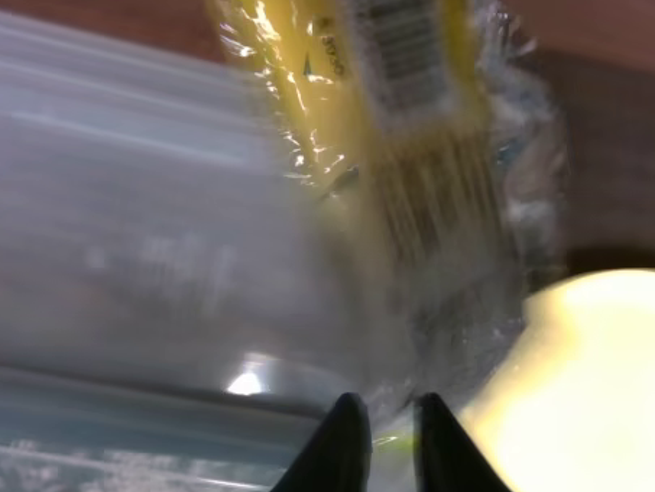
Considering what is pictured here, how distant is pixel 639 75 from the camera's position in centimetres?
22.6

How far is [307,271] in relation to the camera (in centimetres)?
22.4

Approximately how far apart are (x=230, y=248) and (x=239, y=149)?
46 mm

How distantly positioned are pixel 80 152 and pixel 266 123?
3.40 inches

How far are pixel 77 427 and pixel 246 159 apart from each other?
14.4cm

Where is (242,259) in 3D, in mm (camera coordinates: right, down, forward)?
(-39, 6, 226)

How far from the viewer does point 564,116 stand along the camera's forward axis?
8.93 inches

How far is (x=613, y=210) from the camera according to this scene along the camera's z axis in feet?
0.733

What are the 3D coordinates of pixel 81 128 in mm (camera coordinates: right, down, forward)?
(-112, -54, 231)

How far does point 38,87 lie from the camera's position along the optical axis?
0.232 metres

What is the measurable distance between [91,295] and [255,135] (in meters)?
0.105

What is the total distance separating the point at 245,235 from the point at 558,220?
0.506ft

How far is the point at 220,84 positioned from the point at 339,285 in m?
0.110

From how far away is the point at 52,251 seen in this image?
230 millimetres

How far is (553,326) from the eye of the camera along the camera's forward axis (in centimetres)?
21.5

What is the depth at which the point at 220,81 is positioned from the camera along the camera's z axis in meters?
0.230

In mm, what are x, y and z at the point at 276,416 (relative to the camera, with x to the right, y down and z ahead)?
(-23, 79, 221)

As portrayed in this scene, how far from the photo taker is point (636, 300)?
21.5 centimetres
